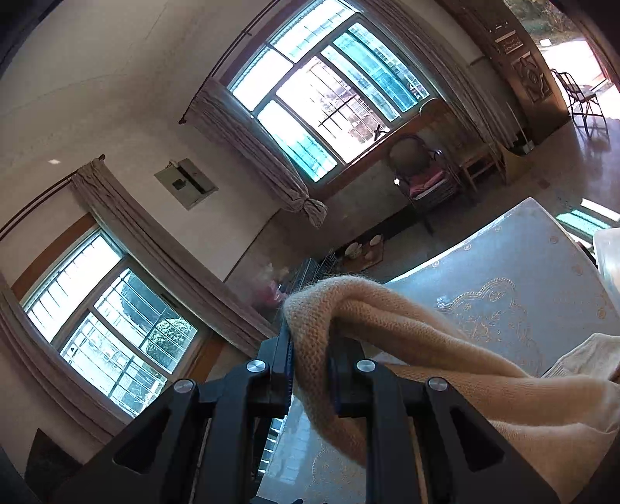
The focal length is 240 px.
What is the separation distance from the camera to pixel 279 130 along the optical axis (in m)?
2.68

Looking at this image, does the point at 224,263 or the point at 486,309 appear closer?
the point at 486,309

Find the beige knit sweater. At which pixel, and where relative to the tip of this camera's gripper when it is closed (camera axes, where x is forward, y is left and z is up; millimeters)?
(445, 349), offset (-28, -71, -10)

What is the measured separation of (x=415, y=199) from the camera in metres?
2.07

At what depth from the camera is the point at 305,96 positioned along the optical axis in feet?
7.79

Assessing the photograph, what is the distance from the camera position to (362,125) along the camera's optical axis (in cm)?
243.5

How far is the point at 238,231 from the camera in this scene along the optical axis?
2731 millimetres

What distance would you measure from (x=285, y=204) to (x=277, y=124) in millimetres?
1070

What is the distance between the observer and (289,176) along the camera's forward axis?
8.662 ft

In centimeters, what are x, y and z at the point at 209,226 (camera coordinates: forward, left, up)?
(249.7, 108.4, 36.7)

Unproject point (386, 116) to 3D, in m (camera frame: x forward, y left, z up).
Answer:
(2.272, -0.934, 1.654)

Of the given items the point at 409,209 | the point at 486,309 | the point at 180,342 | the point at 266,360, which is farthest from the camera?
the point at 409,209

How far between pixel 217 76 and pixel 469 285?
347.1cm

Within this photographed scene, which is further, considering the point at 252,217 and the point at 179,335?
the point at 252,217

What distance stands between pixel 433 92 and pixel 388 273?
2.13 meters

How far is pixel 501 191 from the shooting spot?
1.66 meters

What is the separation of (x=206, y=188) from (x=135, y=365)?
2.16 metres

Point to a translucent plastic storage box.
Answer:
(608, 255)

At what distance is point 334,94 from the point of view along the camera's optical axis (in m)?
2.29
